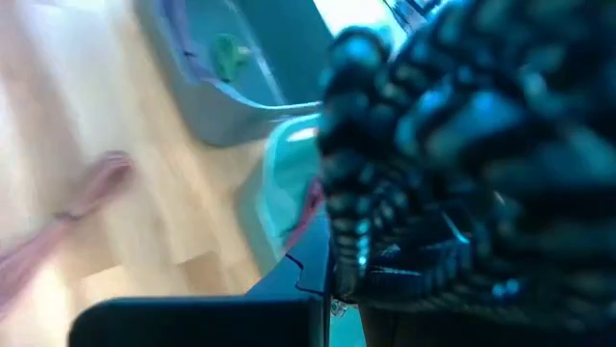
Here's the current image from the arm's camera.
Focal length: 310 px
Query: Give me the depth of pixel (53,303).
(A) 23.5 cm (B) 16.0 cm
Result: (A)
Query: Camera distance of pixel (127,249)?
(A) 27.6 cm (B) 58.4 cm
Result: (A)
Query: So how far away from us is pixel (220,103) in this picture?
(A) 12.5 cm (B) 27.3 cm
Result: (B)
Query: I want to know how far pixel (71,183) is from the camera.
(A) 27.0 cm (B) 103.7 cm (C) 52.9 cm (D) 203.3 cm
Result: (A)
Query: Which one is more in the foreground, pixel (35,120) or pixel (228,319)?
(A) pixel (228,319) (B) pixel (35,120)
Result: (A)
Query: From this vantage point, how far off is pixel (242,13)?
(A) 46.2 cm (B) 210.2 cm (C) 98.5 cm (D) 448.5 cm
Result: (A)
